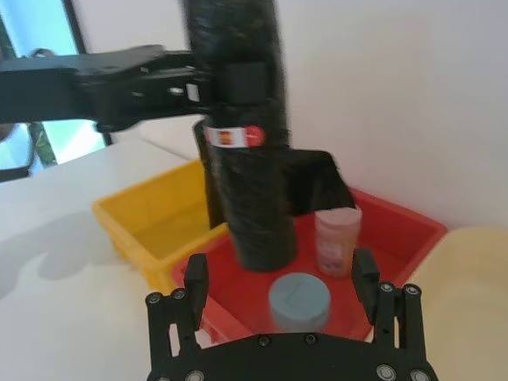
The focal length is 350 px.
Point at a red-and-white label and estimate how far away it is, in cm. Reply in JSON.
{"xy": [250, 136], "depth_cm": 17.8}
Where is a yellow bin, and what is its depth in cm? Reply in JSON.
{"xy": [154, 221], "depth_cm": 50.9}
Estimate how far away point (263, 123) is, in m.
0.176
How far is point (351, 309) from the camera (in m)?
0.363
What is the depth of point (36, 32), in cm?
104.6
